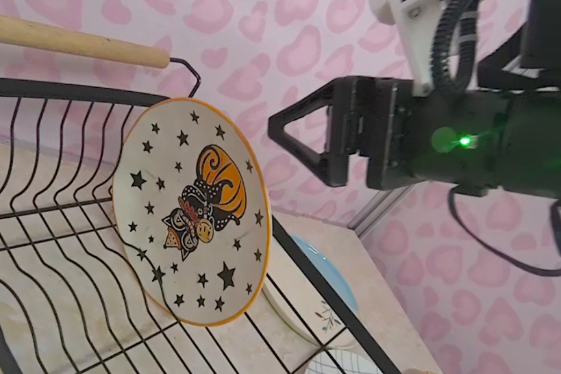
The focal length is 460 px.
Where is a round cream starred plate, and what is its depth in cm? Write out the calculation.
Position in the image: (186, 185)
Edges: (163, 102), (221, 323)
Size in the image = sqrt((221 - 163)**2 + (323 - 102)**2) = 228 px
Actual size ~ 21.8 cm
Distance = focal length * actual size / size in the image = 460 * 21.8 / 228 = 44.0 cm
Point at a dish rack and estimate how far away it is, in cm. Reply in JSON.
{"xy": [17, 373], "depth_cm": 23.1}
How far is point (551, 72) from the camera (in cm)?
24.1
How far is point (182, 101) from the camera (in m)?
0.45
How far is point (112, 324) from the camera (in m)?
0.48
